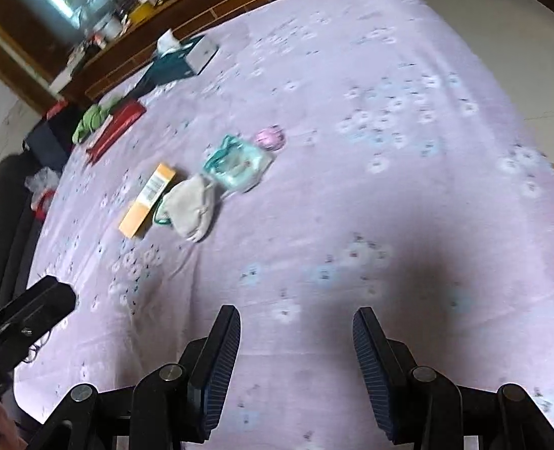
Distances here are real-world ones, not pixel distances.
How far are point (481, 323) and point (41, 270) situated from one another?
724 mm

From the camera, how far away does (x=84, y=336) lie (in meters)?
0.356

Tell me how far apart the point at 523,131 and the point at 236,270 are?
0.310m

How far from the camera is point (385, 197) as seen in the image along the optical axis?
0.840 feet

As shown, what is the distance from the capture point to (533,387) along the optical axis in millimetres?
129

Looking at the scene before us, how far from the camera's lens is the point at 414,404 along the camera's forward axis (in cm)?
6.4

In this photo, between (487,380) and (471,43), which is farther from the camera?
(471,43)

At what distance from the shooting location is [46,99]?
129.4 centimetres

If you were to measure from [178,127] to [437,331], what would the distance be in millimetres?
463

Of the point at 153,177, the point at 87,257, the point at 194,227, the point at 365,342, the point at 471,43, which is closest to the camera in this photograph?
the point at 365,342

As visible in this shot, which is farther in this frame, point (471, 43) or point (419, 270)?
point (471, 43)

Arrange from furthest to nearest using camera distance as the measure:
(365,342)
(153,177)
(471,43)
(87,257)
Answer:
(471,43), (87,257), (153,177), (365,342)

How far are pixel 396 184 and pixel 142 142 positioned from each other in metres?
0.450

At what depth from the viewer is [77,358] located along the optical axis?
0.345 metres

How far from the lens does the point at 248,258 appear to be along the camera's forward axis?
11.44 inches

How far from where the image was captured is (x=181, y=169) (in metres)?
0.413

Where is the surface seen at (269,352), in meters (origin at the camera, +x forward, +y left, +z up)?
(0.237, 0.007, -0.103)

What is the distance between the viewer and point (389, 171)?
26.6 centimetres

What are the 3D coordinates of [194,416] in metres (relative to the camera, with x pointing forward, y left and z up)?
(0.067, 0.022, -0.049)

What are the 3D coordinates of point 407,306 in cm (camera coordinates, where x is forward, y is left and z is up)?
(20.5, -9.4, -5.9)

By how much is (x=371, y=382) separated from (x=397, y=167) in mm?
221

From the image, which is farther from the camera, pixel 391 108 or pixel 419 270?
pixel 391 108

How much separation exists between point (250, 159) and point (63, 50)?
159.8 cm
